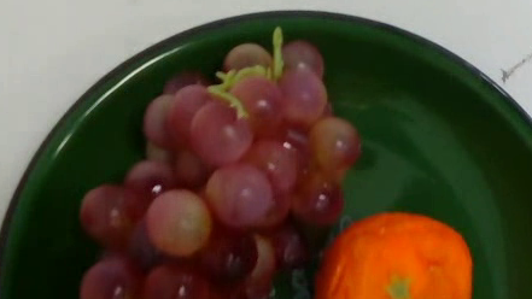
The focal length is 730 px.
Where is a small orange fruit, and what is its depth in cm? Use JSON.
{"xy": [393, 282], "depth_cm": 24.7}
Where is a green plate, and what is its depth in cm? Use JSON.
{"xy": [452, 151], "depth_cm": 30.3}
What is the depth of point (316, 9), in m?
0.323
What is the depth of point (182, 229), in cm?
22.1
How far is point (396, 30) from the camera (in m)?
0.286
